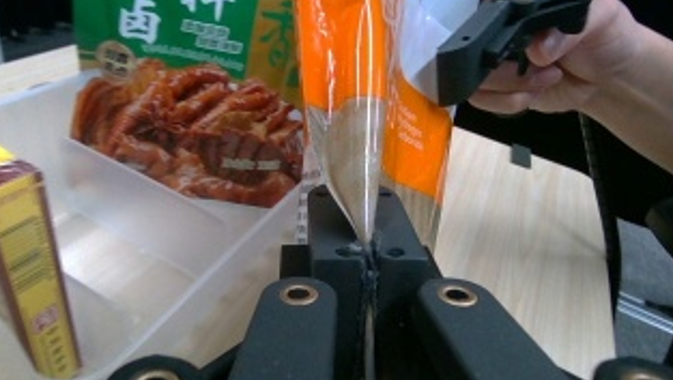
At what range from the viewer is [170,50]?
0.275 meters

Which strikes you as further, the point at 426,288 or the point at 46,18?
the point at 46,18

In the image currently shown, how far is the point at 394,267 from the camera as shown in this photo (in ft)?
0.269

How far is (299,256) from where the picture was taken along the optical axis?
9.3 cm

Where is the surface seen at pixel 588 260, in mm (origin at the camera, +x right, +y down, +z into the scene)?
(205, 58, 394)

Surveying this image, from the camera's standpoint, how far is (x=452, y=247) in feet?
1.207

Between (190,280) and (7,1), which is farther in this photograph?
(7,1)

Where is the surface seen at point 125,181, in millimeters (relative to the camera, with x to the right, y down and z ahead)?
(-125, -5, 268)

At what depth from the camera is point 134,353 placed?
0.616ft

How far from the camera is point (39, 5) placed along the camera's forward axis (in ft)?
6.620

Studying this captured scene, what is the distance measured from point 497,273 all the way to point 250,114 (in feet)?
0.705

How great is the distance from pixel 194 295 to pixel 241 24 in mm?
160

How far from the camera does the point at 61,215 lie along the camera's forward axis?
0.300m

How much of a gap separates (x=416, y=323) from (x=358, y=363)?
16 millimetres

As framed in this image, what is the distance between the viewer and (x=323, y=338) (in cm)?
6.1

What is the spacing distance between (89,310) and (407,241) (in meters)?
0.230

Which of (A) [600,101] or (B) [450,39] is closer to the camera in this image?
(B) [450,39]

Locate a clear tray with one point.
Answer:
[173, 217]
